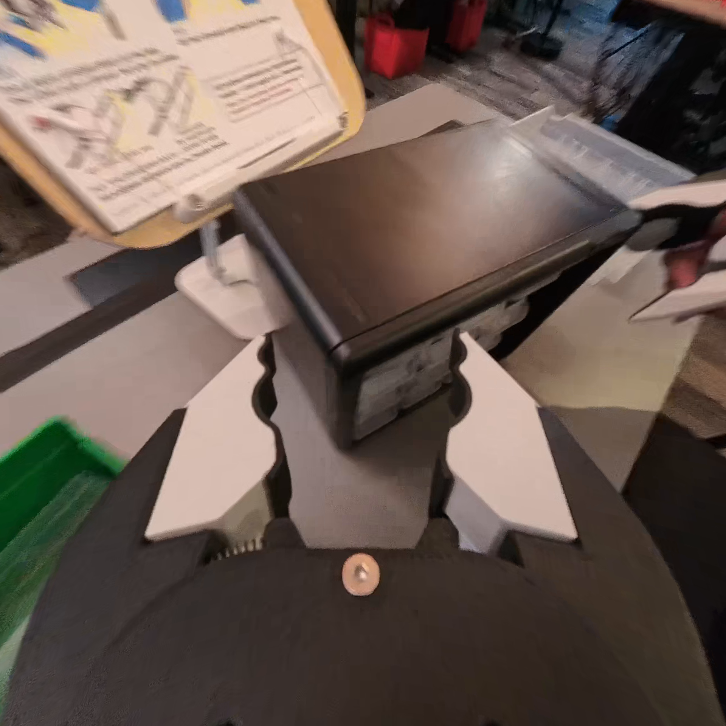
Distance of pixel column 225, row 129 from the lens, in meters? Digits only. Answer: 0.273
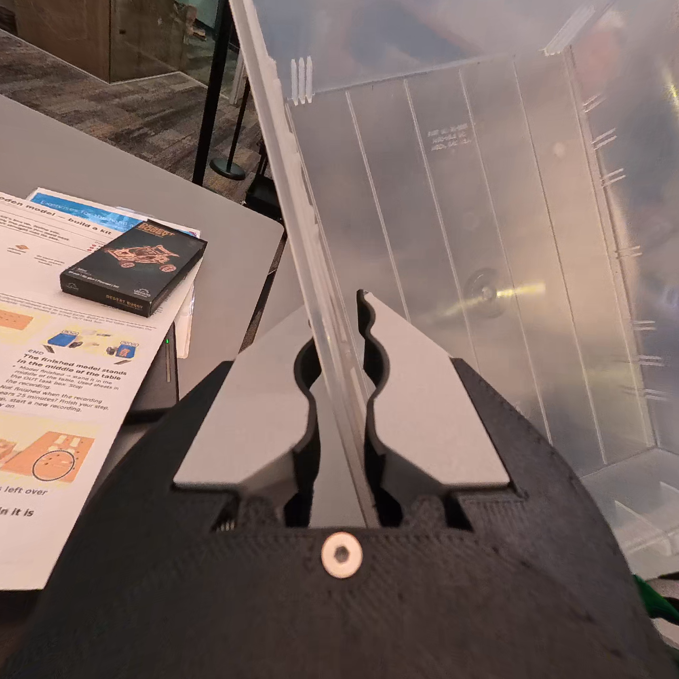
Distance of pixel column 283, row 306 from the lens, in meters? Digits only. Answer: 0.546
